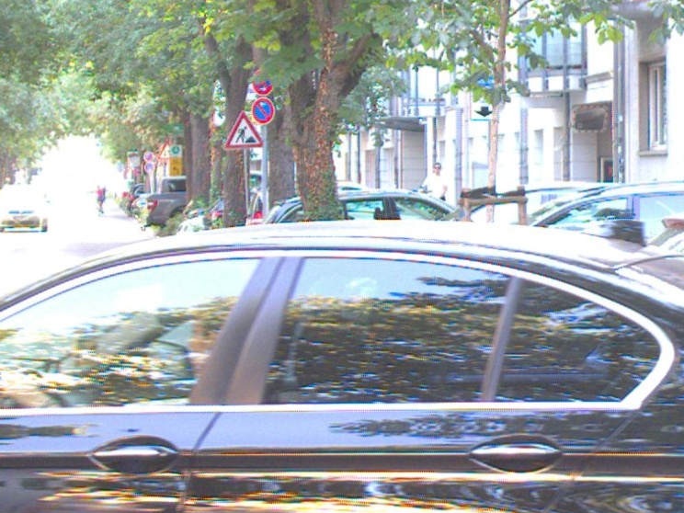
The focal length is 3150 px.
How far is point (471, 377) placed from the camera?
28.7ft

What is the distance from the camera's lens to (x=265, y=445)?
785cm

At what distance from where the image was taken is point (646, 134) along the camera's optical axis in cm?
5202

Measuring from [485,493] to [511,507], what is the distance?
7 cm

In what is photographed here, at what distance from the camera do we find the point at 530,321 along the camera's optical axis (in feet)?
25.3

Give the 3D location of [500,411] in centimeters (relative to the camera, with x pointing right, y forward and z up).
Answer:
(46, 924, -45)

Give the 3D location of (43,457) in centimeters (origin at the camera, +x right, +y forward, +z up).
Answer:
(-74, 791, -50)

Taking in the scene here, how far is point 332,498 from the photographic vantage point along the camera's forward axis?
306 inches

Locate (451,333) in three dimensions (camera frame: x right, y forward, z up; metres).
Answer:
(0.31, 8.86, -0.21)

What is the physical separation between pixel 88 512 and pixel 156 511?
22 cm

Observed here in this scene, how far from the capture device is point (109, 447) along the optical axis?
7.91 m

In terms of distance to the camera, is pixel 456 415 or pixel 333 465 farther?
pixel 456 415

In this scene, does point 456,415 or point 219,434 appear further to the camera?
point 456,415

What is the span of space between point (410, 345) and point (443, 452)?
4.06 ft

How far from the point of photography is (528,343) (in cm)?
769

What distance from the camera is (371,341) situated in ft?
26.7

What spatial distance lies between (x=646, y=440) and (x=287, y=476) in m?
0.89

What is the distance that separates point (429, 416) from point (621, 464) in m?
1.70

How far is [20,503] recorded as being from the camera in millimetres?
7996

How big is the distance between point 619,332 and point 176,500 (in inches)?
46.1
